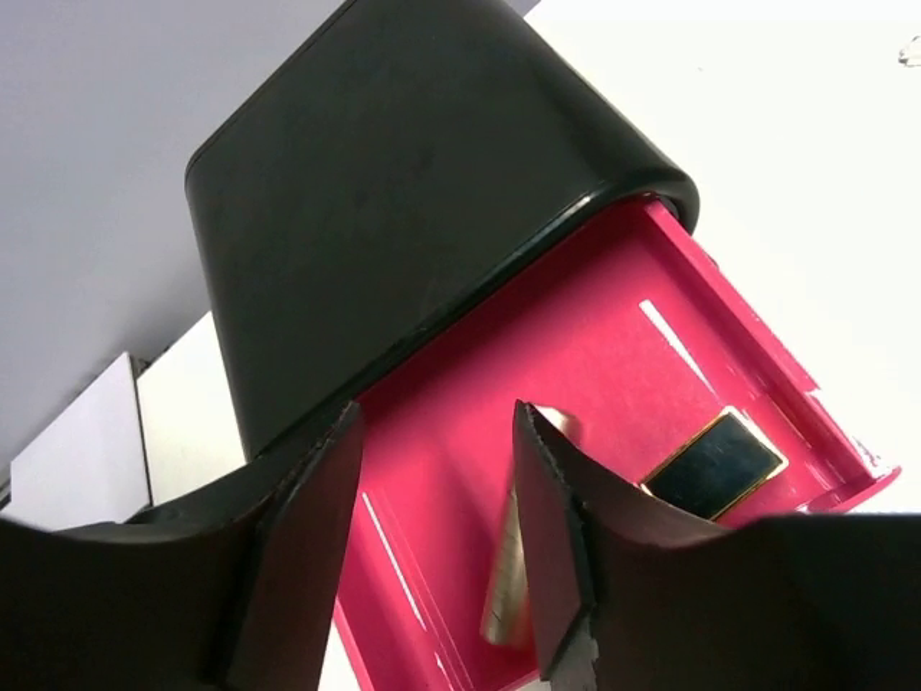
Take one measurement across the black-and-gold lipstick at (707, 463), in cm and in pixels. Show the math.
Actual size ≈ 2.1 cm
Edges: (689, 442), (739, 501)
Size in pixels = √((739 - 689)² + (501 - 442)²) = 77 px
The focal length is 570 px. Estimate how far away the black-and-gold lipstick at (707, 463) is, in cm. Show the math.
Depth = focal length · actual size / size in pixels = 570 · 2.1 / 77 = 15.5 cm
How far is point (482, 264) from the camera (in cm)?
17.7
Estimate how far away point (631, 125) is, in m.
0.183
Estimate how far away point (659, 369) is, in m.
0.194
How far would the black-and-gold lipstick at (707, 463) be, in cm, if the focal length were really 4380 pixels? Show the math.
Depth = focal length · actual size / size in pixels = 4380 · 2.1 / 77 = 119.5 cm
